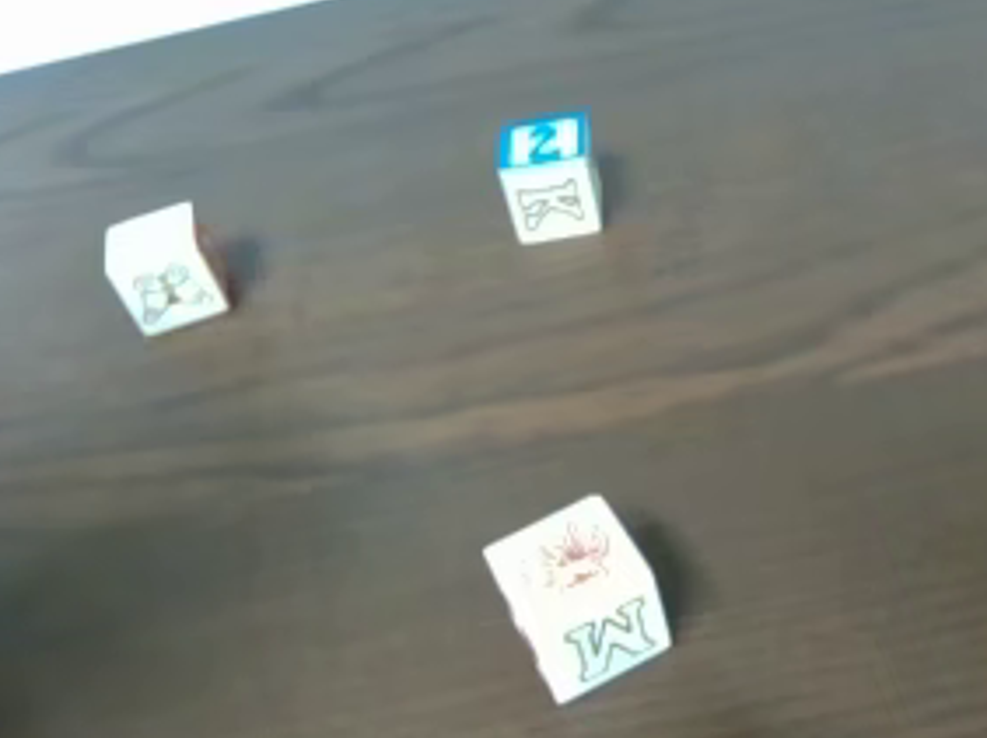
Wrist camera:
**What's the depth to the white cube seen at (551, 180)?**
Its depth is about 37.2 cm.

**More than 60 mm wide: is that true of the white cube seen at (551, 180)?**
No.

